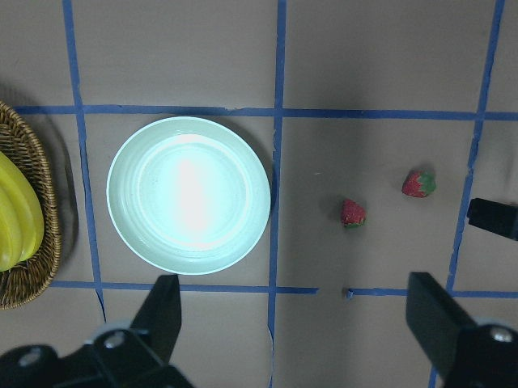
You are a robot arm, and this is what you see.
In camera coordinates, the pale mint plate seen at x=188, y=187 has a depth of 47 centimeters.
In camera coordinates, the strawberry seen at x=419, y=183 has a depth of 44 centimeters.
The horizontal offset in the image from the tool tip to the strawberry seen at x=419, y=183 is 16 centimeters to the right.
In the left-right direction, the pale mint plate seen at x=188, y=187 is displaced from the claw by 11 centimeters to the left.
